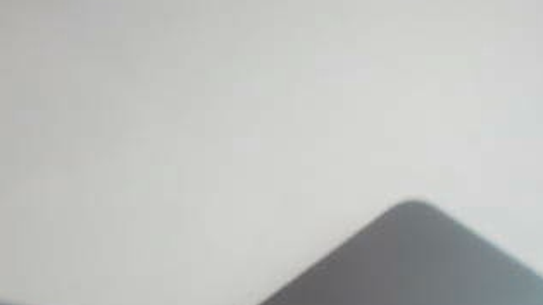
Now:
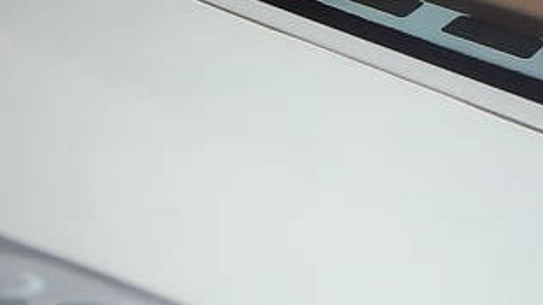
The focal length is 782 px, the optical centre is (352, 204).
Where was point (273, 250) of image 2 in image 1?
out of view
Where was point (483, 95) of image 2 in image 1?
out of view
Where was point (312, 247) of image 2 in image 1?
out of view
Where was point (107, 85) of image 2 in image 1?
out of view
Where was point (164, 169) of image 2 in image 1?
out of view
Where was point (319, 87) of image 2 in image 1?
out of view
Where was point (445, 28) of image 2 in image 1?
out of view
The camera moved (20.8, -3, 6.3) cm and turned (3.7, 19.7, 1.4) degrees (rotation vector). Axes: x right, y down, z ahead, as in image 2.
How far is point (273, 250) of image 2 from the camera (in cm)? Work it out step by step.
In image 1: out of view, so can't triangulate
Depth by eye ~ 23.1 cm
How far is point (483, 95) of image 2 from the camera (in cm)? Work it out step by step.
In image 1: out of view, so can't triangulate
Depth by eye ~ 29.3 cm
